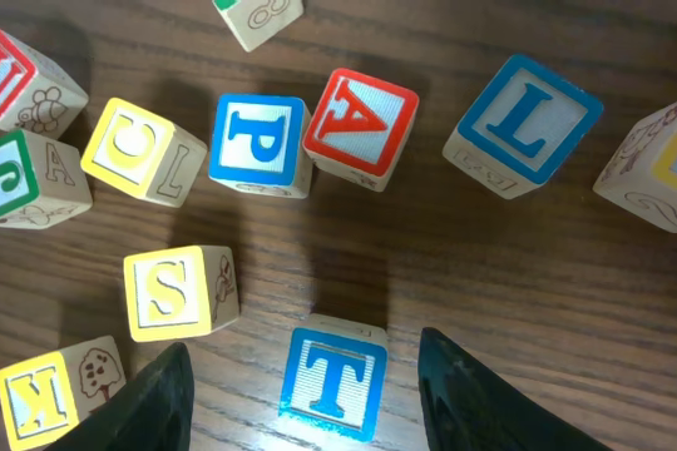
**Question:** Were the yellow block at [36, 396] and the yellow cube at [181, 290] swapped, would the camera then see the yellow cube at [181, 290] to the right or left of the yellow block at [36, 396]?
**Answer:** Left.

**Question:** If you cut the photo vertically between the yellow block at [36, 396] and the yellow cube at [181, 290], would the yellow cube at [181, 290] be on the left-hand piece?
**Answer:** No.

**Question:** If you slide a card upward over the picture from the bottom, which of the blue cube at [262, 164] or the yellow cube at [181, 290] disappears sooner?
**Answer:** The yellow cube.

